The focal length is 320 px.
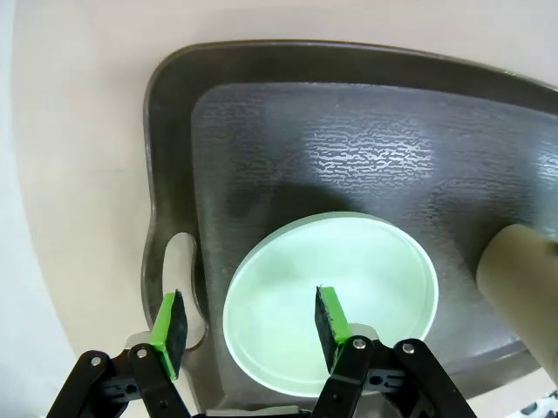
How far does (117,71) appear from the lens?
0.532ft

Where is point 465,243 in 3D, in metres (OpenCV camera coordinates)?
(0.141, 0.020, 0.202)

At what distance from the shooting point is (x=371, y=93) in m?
0.168

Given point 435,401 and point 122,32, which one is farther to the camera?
point 122,32

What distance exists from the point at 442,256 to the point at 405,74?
0.128 m

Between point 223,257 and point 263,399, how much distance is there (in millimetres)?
141

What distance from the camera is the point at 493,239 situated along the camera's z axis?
0.201 metres

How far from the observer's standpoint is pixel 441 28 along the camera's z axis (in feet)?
0.516

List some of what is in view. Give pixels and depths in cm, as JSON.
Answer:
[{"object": "bowl", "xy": [350, 287], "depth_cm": 18.6}]

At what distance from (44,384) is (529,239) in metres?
0.474

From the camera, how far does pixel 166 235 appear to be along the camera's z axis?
172 millimetres

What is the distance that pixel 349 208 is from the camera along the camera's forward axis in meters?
0.190

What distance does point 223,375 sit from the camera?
0.759 ft

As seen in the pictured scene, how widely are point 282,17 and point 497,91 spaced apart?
0.480 feet

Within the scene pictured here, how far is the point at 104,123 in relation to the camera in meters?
0.171

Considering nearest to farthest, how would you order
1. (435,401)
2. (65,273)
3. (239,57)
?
(435,401) → (239,57) → (65,273)

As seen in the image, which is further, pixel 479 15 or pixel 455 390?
pixel 479 15

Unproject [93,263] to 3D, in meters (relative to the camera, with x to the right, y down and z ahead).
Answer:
(-0.128, 0.034, 0.201)
